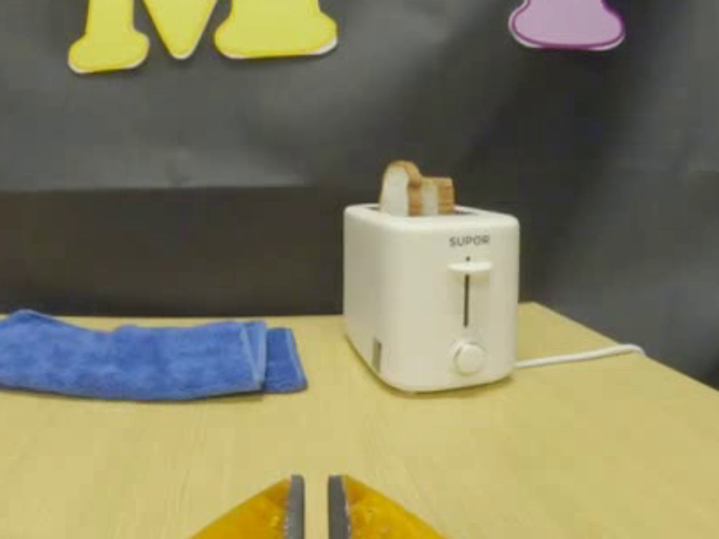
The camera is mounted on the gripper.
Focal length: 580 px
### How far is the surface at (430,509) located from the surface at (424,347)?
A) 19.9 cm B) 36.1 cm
A)

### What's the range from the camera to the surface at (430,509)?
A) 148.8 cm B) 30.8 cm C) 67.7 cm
B)

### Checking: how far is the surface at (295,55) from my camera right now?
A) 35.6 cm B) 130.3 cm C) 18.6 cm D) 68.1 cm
D)

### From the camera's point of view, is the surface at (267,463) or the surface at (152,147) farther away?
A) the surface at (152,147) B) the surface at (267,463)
A)

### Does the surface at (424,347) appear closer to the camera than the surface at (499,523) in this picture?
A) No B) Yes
A)

